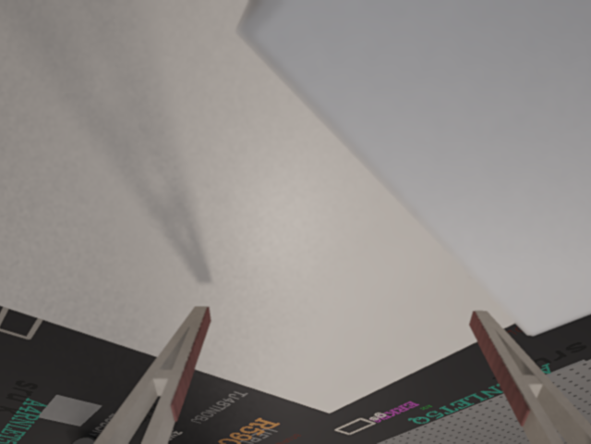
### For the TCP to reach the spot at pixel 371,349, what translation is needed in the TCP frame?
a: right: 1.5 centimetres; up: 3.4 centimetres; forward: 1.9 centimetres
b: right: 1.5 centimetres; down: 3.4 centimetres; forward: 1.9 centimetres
b

